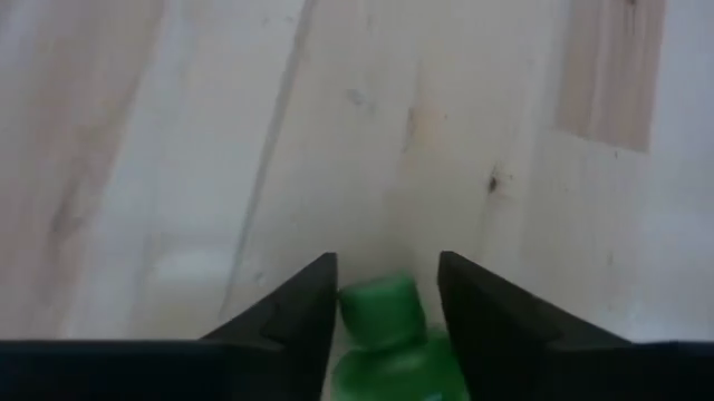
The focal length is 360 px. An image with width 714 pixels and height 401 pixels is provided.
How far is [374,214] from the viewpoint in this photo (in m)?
0.115

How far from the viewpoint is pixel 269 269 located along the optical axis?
0.110 metres

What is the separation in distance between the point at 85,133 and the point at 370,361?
0.109 meters

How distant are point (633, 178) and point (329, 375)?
0.122 metres

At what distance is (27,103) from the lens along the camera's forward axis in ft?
0.359

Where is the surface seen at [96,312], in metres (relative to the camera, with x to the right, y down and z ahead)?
(-0.077, 0.032, 0.104)

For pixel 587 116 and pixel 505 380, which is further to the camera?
pixel 587 116

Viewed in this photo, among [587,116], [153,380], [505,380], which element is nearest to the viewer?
[153,380]

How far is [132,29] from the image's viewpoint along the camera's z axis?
4.53 inches

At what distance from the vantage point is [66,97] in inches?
4.36

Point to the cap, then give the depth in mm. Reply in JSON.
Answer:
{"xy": [379, 310], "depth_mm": 93}

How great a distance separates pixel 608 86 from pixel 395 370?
123 mm

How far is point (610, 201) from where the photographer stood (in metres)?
0.124

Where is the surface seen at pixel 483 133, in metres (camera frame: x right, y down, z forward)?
(0.042, -0.024, 0.122)

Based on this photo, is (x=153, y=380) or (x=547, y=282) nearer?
(x=153, y=380)

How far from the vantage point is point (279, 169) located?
11.4cm

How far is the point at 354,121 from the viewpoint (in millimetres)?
118

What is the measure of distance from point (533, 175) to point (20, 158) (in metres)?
0.162
